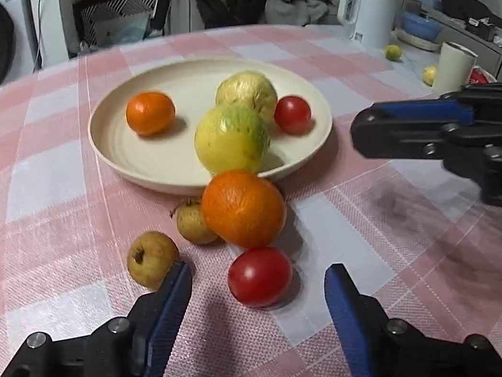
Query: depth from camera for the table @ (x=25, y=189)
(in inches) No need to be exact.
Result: 9 in
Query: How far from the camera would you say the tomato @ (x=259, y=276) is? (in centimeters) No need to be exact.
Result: 16 cm
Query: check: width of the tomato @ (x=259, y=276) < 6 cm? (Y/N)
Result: Y
